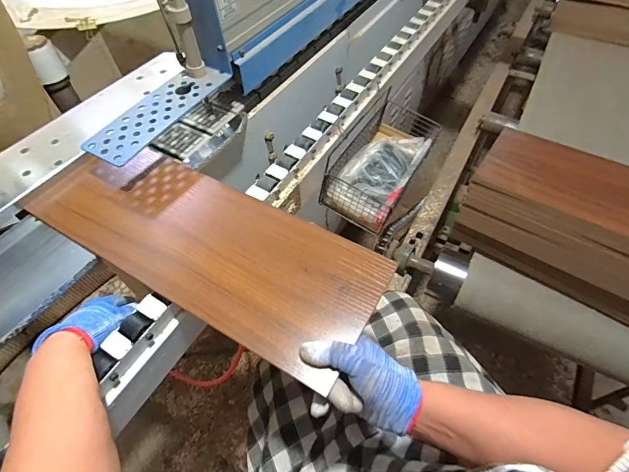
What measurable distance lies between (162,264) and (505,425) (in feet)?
1.303

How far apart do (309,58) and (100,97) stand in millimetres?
394

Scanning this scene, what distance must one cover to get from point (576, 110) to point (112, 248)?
4.033 feet

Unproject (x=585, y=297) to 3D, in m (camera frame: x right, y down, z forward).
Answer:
(0.477, 0.109, 0.617)

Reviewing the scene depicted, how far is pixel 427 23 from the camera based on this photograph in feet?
2.712

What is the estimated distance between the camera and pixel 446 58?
1813mm

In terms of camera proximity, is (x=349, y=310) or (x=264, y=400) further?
(x=264, y=400)

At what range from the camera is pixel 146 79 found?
0.638 m

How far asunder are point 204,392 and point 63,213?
93.1cm

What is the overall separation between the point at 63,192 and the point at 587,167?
2.659ft

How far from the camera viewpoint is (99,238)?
448 millimetres

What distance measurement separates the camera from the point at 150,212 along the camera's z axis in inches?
18.79

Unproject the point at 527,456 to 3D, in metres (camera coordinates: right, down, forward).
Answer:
(0.194, 0.201, 0.321)

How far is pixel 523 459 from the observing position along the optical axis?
12.61 inches

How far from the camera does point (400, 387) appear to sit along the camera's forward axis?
0.332 metres

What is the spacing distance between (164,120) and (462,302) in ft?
1.979

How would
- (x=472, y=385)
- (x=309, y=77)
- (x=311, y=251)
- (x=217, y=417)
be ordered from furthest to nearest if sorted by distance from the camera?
(x=217, y=417) > (x=309, y=77) > (x=472, y=385) > (x=311, y=251)

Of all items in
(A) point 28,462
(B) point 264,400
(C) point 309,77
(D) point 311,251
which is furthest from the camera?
(C) point 309,77

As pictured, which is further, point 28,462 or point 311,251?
point 311,251

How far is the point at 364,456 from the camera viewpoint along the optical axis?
0.497 metres

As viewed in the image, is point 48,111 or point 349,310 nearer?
point 349,310

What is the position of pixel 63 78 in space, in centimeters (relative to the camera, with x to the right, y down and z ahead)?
(-62.3, -39.1, 90.9)

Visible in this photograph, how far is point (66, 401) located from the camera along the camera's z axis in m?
0.321
